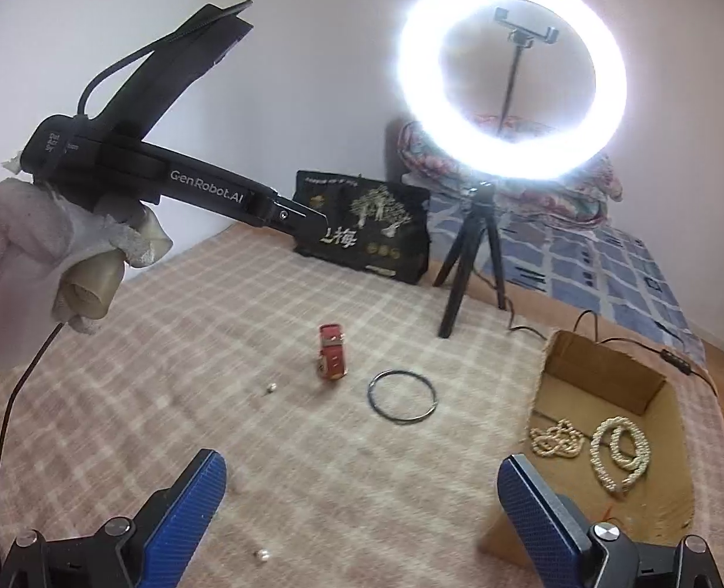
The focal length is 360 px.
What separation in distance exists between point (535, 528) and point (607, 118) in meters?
0.395

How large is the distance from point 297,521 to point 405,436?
12.5cm

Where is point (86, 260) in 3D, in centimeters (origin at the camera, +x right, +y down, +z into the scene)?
(-13.4, -2.2, 14.0)

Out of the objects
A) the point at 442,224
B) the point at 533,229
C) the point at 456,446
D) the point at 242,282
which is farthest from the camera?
the point at 533,229

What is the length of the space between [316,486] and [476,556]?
137 mm

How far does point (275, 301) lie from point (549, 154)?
15.47 inches

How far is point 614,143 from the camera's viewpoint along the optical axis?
1162 mm

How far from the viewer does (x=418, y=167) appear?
1.168 meters

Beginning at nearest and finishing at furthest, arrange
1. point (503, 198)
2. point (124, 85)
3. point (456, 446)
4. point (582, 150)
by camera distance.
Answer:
point (124, 85) → point (456, 446) → point (582, 150) → point (503, 198)

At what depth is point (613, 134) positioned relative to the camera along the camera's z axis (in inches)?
11.53

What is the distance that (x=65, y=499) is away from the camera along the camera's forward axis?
19.8 centimetres

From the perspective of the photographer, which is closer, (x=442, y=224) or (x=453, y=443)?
(x=453, y=443)

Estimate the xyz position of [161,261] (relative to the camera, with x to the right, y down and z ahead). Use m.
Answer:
(-0.359, -0.071, 0.584)

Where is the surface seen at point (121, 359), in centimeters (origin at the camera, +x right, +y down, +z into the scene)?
(-28.9, 6.8, 36.1)

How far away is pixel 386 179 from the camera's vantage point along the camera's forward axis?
1.279 meters

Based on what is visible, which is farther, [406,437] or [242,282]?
[242,282]

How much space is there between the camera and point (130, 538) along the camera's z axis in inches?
2.15

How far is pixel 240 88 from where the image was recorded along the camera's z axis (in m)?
0.610

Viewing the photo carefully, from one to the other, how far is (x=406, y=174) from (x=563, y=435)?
107.2cm

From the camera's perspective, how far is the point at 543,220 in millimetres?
1059

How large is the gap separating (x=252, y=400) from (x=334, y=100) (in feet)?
2.735

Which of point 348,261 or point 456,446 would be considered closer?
point 456,446

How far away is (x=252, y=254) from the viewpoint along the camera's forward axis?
620 mm
